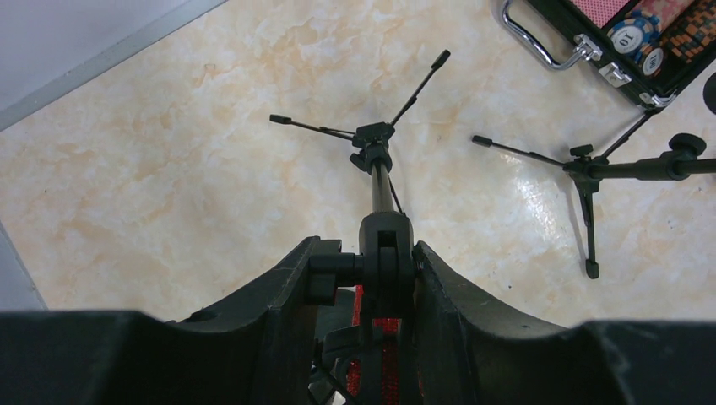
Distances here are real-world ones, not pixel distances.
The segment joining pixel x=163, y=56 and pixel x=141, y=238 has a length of 23 centimeters.
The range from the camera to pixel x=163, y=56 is 45 centimeters.
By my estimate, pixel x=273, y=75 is 44 centimeters from the camera.
